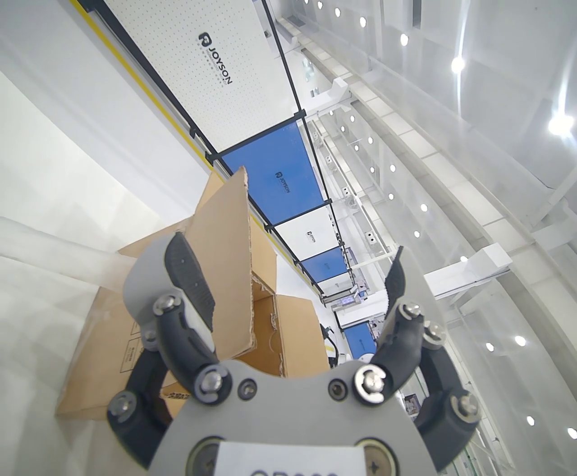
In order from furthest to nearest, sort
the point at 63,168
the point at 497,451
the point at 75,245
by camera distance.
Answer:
the point at 497,451, the point at 63,168, the point at 75,245

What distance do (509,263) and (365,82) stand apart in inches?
331.61

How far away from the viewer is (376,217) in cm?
875.8

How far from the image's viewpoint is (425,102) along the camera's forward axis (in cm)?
692.8

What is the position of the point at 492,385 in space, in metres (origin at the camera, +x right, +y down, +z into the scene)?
(6.427, 4.779, 6.303)

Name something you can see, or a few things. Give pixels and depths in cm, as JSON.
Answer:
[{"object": "box", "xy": [225, 253], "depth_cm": 21.4}]

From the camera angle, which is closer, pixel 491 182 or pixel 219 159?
pixel 219 159

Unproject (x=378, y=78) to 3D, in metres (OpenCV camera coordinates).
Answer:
(3.372, -6.345, 8.266)

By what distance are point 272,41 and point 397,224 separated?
8.120 meters

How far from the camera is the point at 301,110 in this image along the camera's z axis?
2.188 meters

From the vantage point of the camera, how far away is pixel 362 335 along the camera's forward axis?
6.600 metres

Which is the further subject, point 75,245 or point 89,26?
point 89,26

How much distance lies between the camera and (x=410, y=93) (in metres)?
7.273

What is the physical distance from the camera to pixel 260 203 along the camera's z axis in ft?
10.142

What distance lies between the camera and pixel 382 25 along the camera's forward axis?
687.1cm

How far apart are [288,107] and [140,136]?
4.522 ft

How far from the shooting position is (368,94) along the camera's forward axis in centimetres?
887.7

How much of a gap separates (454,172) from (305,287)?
20.392ft
